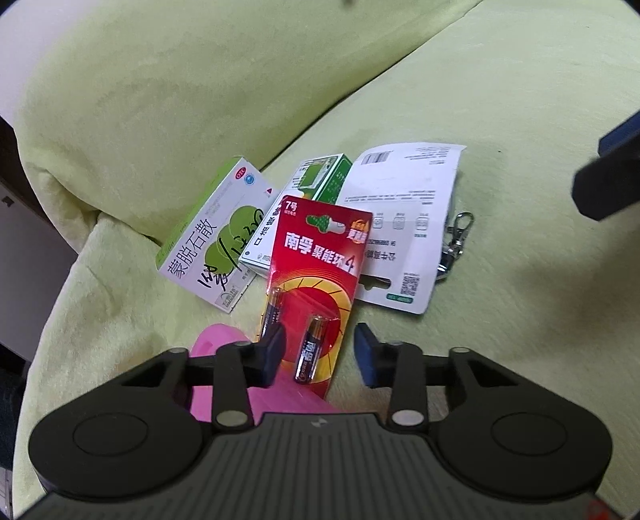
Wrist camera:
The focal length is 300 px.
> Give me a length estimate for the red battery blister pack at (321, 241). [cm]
around 10.1 cm
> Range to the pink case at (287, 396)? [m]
around 0.153 m
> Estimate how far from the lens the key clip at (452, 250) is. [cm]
around 15.3 cm
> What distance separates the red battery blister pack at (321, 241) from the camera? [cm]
around 17.0 cm
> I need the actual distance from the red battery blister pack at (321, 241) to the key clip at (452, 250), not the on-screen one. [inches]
around 2.9 in
